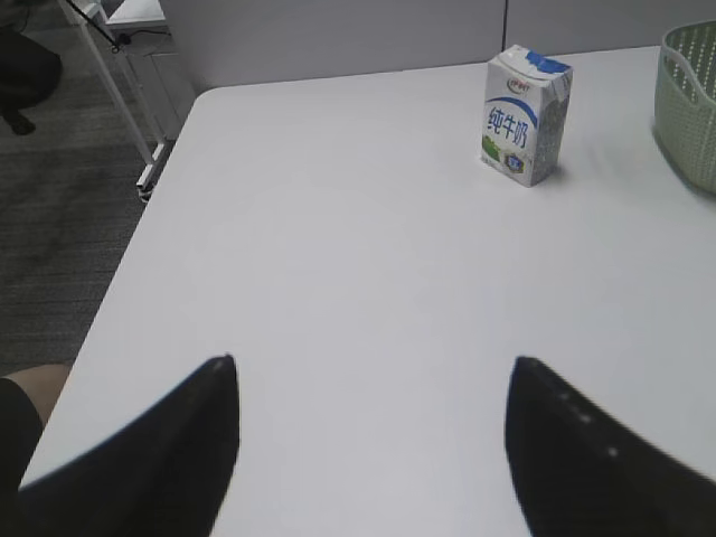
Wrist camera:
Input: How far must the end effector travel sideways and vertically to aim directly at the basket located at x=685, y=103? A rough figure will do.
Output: right: 253 mm, up: 24 mm
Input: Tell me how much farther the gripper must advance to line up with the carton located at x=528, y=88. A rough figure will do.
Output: approximately 343 mm
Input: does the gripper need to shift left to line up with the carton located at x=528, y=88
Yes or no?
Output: no
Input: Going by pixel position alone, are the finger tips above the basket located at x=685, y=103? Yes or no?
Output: no
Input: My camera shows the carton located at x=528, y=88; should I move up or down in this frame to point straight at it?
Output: up
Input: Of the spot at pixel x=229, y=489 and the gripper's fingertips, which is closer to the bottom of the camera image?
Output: the spot at pixel x=229, y=489
